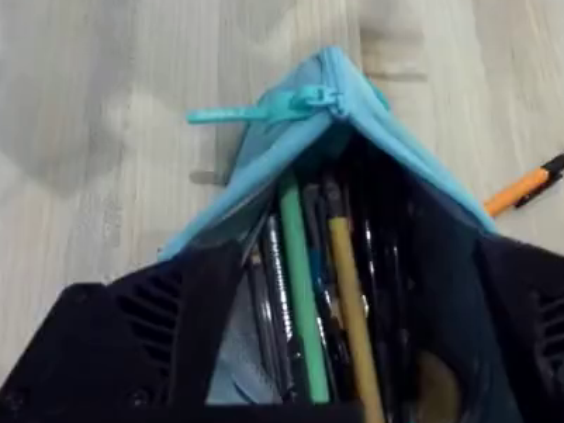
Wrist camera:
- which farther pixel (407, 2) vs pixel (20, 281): Pixel (407, 2)
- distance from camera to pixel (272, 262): 25 cm
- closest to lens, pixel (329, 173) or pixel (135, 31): Pixel (329, 173)
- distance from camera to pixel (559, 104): 35 cm
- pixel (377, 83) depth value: 33 cm
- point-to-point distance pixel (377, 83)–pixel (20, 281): 23 cm
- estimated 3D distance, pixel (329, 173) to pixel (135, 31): 15 cm
